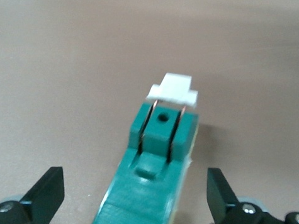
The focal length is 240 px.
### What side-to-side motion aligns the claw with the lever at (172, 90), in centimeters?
right 2.9

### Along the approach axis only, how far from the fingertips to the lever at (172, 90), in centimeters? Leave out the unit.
4.4

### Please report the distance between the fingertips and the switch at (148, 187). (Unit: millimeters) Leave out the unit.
12

